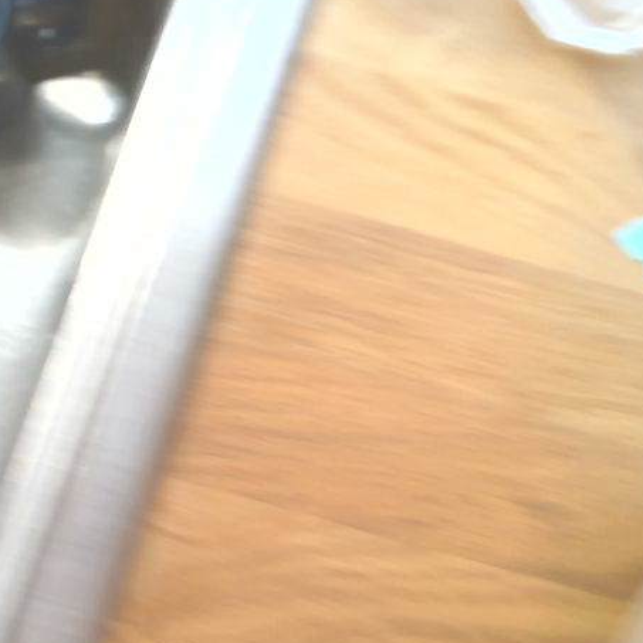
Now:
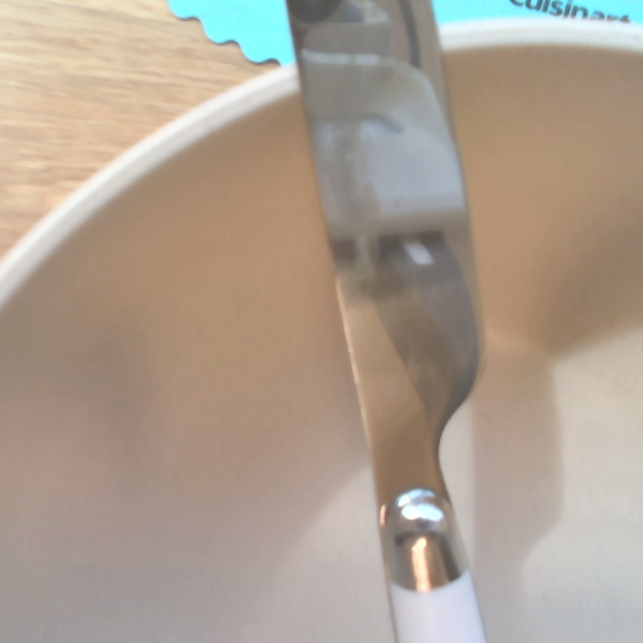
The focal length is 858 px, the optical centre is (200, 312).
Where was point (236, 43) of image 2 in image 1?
out of view
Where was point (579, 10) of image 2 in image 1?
out of view
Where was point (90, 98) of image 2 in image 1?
[617, 354]
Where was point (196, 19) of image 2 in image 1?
out of view
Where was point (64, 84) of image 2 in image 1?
[599, 341]
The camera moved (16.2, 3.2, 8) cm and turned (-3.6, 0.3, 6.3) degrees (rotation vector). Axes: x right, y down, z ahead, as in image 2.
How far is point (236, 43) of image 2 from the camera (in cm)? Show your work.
Match in image 1: out of view, so can't triangulate
Estimated depth ≈ 21.0 cm
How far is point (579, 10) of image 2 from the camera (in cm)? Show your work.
Match in image 1: out of view, so can't triangulate
Estimated depth ≈ 21.0 cm
